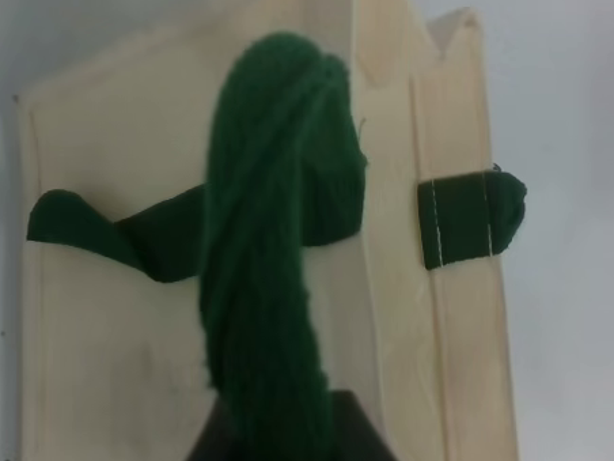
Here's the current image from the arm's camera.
Need depth of the spot at 57,27 from the camera. (in cm) No need to be exact. Reply in plain English.
It's roughly 45 centimetres from the lens.
Quick sanity check: the spot at 609,282 more than 80 centimetres out from the camera? (yes/no)
No.
What's the depth of the spot at 88,11 in this frame? (in cm) No need to be exact. Reply in plain English.
The spot at 88,11 sits about 45 centimetres away.
Distance from camera to the spot at 582,386: does it exceed 20 centimetres? (yes/no)
Yes.
Distance of the spot at 576,129 from the lens? (in cm) No need to be exact. Reply in plain English.
The depth is 46 centimetres.
